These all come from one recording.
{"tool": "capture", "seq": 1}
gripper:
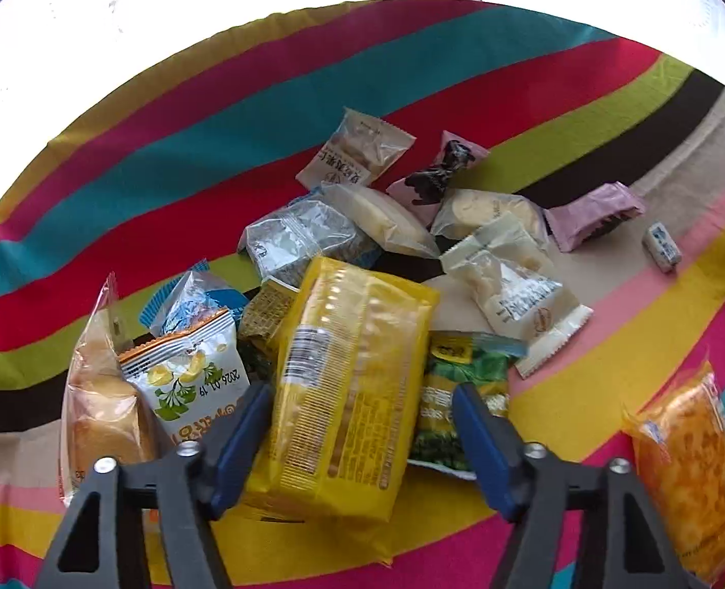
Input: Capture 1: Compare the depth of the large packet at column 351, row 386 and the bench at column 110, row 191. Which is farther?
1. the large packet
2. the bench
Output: 2.
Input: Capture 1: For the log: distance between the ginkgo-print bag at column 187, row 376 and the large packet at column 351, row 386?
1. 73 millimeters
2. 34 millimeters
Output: 1.
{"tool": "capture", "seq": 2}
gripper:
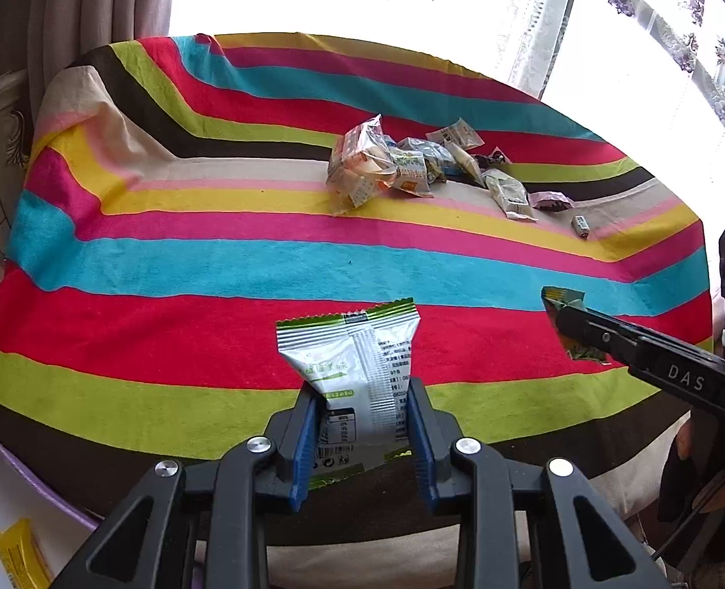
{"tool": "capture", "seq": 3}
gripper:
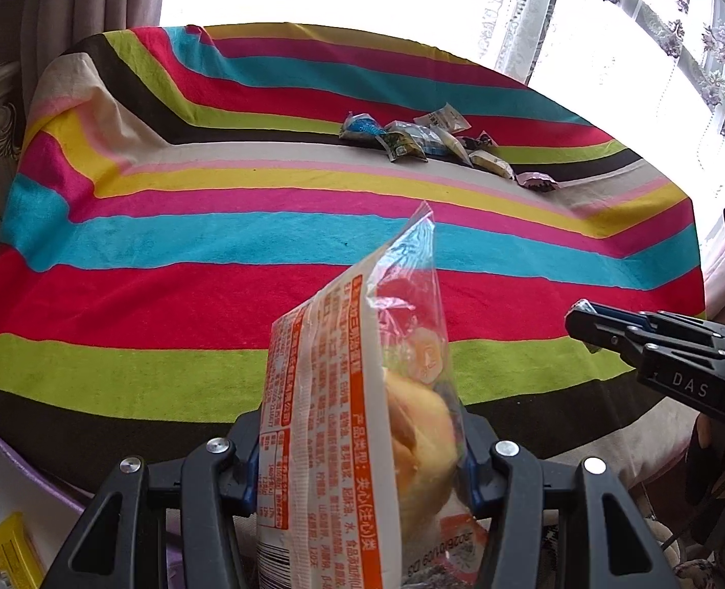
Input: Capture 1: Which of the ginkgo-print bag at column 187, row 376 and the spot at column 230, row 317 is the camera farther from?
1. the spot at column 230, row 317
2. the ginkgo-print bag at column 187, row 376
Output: 1.
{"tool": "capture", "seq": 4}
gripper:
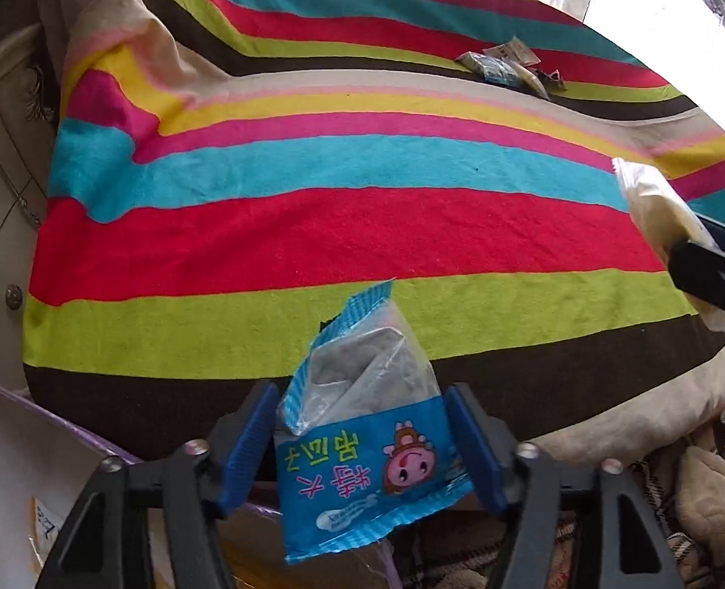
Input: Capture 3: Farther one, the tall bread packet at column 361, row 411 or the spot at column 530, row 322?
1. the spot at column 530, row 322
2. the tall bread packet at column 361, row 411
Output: 1.
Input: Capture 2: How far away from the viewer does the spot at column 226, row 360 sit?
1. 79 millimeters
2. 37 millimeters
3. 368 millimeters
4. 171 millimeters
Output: 4.
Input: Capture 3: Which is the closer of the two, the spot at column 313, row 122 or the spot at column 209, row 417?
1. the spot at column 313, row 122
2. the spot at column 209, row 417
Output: 2.
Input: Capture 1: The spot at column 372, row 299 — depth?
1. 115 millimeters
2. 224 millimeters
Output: 1.
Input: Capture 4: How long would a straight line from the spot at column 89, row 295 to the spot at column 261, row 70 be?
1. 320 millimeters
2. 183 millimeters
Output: 1.
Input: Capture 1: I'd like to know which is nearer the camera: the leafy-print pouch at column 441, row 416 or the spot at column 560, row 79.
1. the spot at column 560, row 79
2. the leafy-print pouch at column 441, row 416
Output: 2.
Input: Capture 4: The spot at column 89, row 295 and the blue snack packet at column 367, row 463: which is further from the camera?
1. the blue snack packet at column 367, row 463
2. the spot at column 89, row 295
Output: 2.
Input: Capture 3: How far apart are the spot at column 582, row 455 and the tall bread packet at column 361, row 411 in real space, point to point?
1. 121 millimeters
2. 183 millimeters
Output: 2.
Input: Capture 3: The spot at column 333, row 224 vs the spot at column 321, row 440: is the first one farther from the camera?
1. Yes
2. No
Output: 1.
